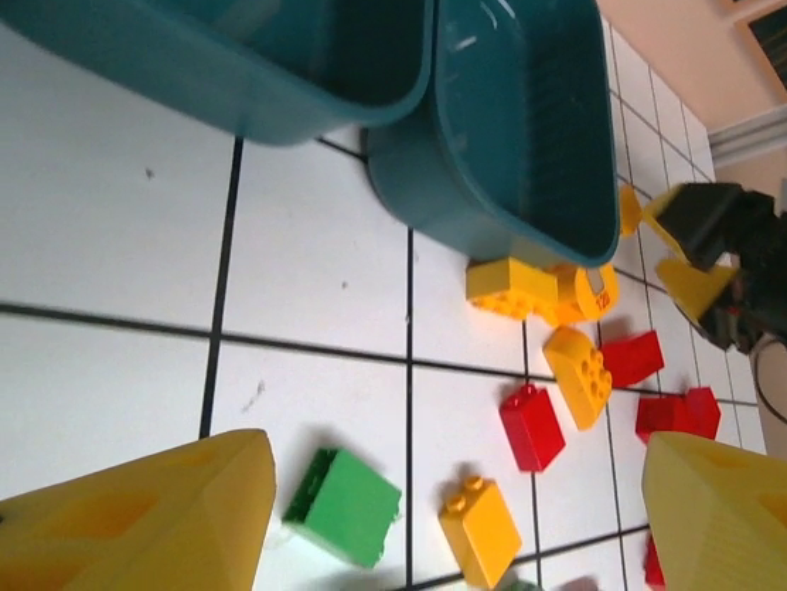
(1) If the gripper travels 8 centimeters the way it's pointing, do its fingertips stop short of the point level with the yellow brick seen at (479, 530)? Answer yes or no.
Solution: Yes
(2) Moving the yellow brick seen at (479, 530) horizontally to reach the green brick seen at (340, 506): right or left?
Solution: Left
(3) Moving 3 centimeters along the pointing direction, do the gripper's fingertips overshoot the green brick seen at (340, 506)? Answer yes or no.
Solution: No
